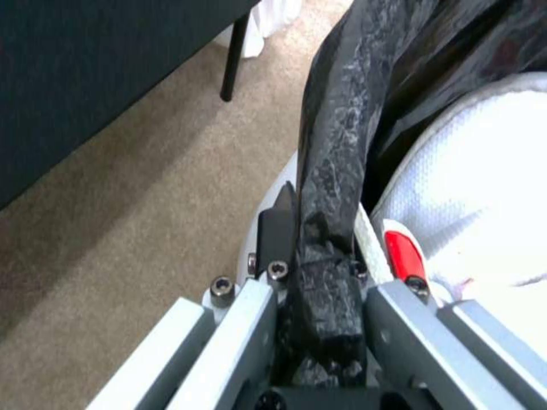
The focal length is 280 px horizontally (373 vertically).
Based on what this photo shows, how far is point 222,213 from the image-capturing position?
48.9cm

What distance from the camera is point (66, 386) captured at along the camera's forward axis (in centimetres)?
33.3

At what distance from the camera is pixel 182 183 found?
48.3 centimetres

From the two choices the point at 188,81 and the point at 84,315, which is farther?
the point at 188,81

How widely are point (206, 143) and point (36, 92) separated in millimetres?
340

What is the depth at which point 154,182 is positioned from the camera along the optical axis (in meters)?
0.47

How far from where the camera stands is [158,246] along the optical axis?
16.96 inches

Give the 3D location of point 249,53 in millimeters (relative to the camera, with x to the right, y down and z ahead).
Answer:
(-50, -245, 605)

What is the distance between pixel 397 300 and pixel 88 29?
0.798ft

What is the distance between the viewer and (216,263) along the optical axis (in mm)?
453

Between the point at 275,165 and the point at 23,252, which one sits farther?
the point at 275,165

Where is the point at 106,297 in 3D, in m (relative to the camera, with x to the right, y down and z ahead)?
(-0.229, 0.097, 0.382)

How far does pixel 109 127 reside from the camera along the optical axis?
0.47m

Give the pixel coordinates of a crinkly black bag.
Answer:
(334,171)

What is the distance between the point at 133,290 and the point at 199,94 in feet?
1.04

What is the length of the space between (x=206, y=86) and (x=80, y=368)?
42.4cm

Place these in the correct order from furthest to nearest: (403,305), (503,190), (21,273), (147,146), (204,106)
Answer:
(204,106) > (147,146) > (21,273) > (503,190) > (403,305)

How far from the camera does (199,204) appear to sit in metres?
0.48
